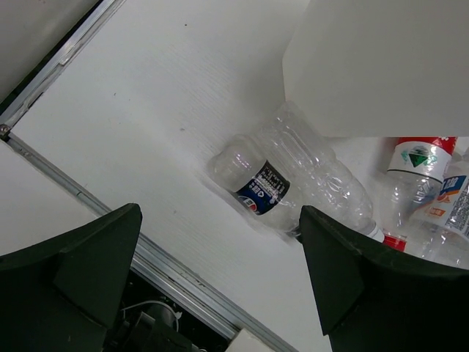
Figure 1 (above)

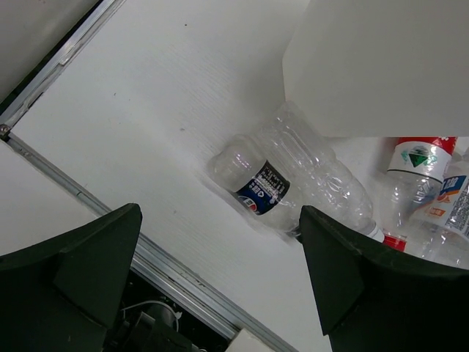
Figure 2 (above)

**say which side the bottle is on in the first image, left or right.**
Right

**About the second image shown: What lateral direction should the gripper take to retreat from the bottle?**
Left

